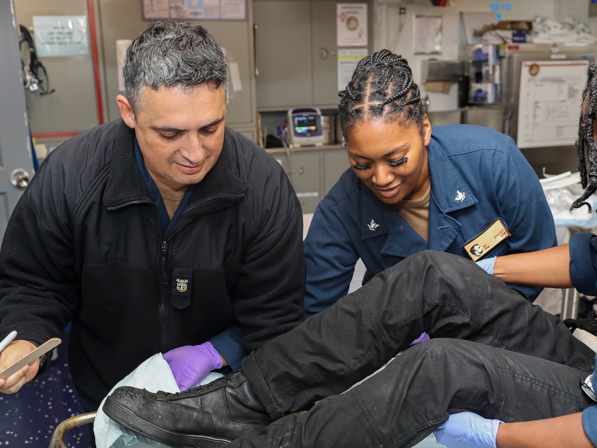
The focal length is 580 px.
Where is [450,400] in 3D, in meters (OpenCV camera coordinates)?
(0.27, 0.31, 1.01)

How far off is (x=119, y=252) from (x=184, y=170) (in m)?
0.26

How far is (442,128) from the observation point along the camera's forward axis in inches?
61.5

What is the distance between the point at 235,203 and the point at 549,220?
0.81 meters

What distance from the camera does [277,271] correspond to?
4.27ft

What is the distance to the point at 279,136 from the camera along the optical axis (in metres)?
4.07

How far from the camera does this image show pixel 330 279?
1.51 metres

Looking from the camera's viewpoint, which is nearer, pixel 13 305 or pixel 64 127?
pixel 13 305

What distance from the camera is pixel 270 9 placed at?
12.5 feet

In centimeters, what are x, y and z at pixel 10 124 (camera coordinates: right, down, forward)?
(-115, -40, 232)

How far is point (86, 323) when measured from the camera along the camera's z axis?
1.37 meters

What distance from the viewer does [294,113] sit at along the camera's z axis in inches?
153

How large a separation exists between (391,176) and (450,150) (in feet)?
0.90

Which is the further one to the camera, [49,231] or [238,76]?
[238,76]

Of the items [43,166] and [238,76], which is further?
[238,76]

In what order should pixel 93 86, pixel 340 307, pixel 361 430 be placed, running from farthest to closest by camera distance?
pixel 93 86, pixel 340 307, pixel 361 430

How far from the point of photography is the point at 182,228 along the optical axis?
1.23 metres

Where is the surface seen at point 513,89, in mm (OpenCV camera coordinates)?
(1378, -861, 3683)

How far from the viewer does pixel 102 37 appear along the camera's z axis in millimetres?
3294

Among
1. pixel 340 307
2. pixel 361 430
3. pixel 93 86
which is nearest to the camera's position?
pixel 361 430

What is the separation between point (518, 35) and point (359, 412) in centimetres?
384

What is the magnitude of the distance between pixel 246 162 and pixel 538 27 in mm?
3662

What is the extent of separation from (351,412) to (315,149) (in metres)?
2.98
